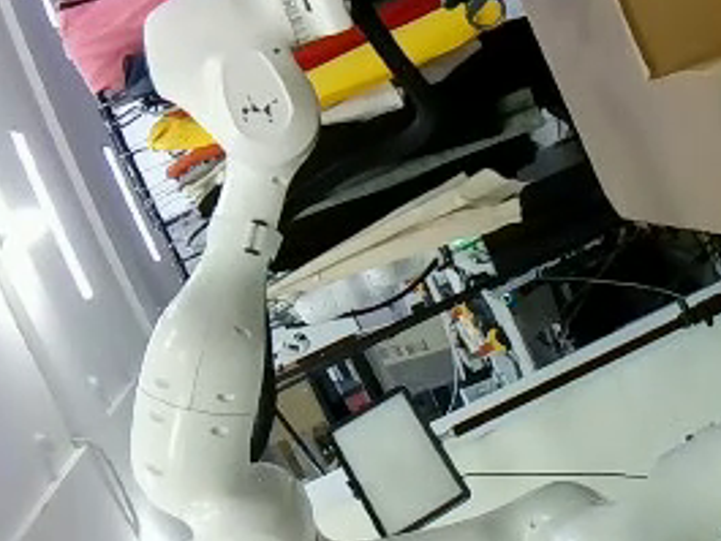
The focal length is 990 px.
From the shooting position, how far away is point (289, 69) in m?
0.835

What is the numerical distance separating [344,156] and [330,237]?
184 millimetres

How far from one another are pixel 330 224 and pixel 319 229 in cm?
2.6

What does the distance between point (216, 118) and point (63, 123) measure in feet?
20.407

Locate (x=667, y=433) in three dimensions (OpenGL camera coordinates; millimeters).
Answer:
(398, -211, -1221)

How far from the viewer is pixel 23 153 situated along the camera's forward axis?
549.2cm

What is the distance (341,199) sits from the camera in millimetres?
2087

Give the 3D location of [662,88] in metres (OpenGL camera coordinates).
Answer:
(0.249, 0.157, -0.790)

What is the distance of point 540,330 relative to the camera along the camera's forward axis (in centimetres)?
333.6

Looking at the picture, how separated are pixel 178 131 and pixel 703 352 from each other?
123.0 cm

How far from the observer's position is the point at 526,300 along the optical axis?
330.5 centimetres

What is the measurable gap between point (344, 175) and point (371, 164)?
0.061 metres

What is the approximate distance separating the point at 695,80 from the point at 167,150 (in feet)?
5.035

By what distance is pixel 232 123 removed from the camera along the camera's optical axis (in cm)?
83.4

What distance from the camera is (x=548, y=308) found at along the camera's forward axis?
3380mm

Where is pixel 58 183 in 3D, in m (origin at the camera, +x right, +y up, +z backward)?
(-1.940, 0.573, -6.098)

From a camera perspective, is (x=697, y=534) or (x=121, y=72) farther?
(x=121, y=72)

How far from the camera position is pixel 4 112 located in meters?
5.478

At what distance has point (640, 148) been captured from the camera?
89.9cm
